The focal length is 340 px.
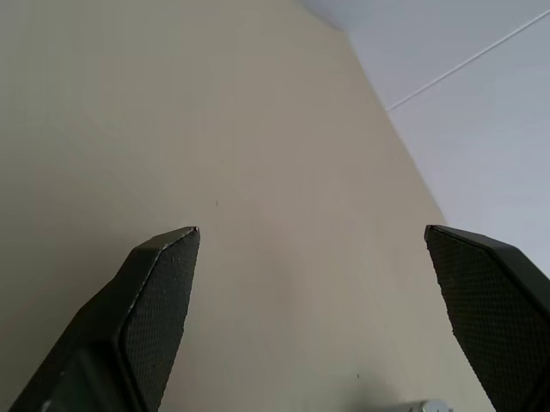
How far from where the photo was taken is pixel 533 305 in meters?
0.060

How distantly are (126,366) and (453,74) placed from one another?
2.336 feet

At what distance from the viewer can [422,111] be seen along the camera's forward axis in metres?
0.643

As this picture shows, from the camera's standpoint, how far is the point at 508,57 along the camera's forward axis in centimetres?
57.6

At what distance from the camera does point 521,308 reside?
0.062 m

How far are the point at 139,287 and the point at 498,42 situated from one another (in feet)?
2.378

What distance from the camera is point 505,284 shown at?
66 mm

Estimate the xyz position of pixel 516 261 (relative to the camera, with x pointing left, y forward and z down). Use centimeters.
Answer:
(-5.0, 6.9, 1.1)

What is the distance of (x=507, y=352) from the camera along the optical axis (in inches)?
2.63

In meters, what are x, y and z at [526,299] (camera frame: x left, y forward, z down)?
(-0.046, 0.061, 0.017)

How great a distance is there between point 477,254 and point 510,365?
0.075 ft

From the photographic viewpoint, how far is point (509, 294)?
0.065m

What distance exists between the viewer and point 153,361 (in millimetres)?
68

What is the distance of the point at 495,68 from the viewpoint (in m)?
0.586

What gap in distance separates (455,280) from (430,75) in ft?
2.139

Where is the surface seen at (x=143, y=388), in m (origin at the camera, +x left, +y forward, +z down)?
(0.025, 0.063, 0.034)
